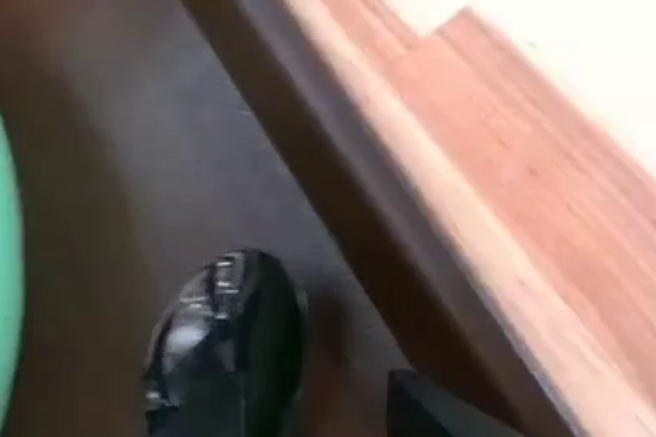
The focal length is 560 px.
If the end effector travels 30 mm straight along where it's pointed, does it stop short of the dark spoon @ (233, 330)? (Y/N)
N
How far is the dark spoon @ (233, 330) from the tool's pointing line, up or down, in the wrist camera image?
5 mm up
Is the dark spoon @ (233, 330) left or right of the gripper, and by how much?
16 mm left
